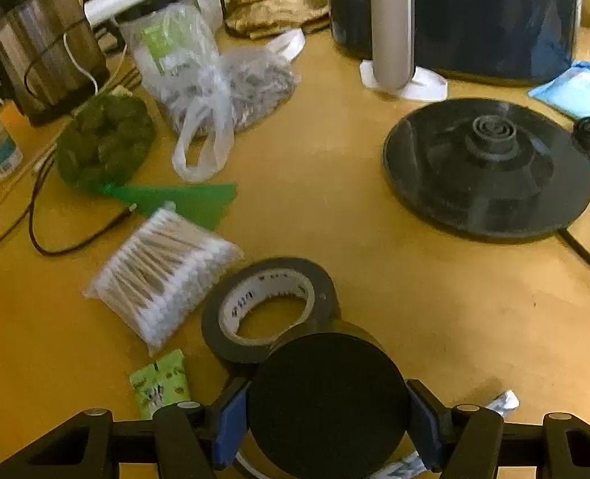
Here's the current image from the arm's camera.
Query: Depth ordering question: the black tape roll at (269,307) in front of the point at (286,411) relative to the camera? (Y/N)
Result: N
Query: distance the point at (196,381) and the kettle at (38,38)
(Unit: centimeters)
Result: 53.8
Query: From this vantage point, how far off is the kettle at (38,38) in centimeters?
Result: 46.9
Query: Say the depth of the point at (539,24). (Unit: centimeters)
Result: 28.8
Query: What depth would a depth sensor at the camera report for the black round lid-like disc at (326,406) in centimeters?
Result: 12.0
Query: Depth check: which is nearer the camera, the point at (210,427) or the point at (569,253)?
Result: point at (210,427)
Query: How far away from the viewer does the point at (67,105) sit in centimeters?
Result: 53.7
